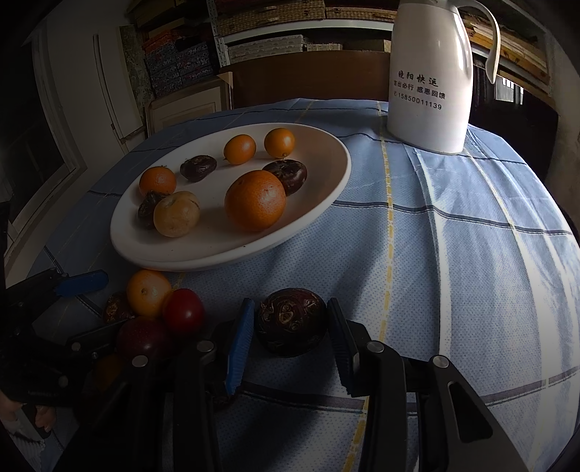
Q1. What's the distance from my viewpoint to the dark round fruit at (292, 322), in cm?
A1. about 10.4 centimeters

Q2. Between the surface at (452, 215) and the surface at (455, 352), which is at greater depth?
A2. the surface at (452, 215)

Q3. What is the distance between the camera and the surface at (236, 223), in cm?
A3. about 16.3 centimeters

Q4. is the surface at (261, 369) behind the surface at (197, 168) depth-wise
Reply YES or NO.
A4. NO

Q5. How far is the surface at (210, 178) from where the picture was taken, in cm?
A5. about 25.4 centimeters

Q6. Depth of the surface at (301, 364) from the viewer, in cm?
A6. about 11.1 centimeters

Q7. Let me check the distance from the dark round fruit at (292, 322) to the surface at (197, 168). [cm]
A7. about 21.6 centimeters

